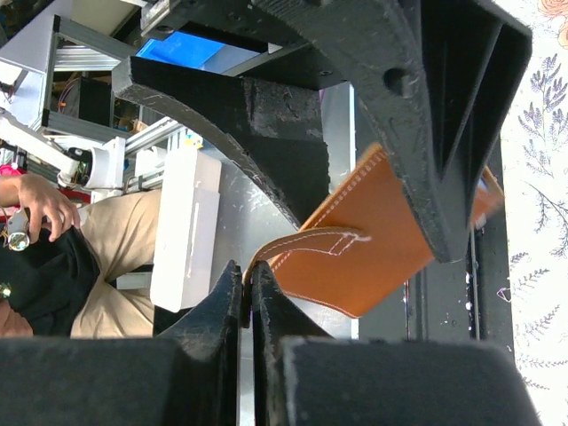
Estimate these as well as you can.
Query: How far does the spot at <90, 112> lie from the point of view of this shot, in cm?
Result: 246.9 cm
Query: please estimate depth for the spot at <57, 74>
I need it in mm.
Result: 2541 mm
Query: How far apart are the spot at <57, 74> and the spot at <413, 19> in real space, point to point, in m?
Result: 3.071 m
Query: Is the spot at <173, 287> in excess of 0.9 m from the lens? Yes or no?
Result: No
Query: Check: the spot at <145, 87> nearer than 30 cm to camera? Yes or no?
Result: Yes
